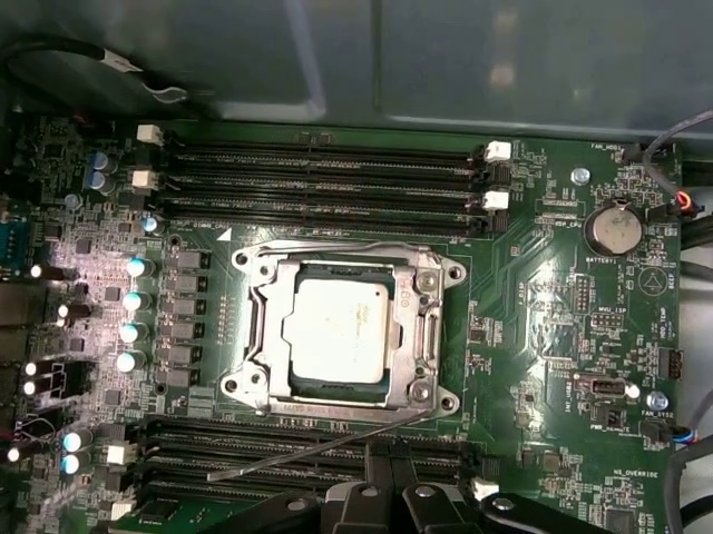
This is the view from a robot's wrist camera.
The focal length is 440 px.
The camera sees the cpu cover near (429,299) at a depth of 18.5 cm.
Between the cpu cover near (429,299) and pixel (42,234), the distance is 17.8 cm.
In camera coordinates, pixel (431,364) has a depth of 18.4 cm.
